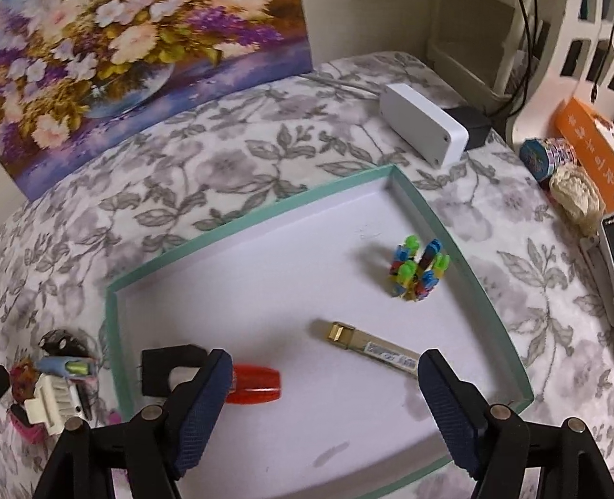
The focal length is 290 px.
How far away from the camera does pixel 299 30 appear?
1.126ft

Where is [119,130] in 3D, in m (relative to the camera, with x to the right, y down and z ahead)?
(-0.306, -0.200, 0.380)

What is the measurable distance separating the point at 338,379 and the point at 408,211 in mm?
159

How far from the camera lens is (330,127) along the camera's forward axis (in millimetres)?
327

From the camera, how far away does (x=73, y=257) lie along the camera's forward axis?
29.0 centimetres

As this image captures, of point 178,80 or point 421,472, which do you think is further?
point 178,80

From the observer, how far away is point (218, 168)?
1.041 feet

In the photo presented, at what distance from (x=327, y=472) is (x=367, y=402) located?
0.061 m

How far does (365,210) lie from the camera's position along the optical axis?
0.865 feet

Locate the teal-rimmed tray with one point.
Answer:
(468,278)

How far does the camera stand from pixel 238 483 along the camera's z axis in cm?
16.5

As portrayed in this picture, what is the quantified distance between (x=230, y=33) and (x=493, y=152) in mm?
384

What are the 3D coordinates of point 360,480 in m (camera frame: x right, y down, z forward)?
(0.037, 0.164, 0.159)

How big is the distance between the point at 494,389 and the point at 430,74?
452mm

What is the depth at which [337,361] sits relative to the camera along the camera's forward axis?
20.4 centimetres

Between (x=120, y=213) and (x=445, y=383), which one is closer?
(x=445, y=383)

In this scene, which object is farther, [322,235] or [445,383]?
[322,235]

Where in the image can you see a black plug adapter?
(166, 369)

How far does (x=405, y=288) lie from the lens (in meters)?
0.204
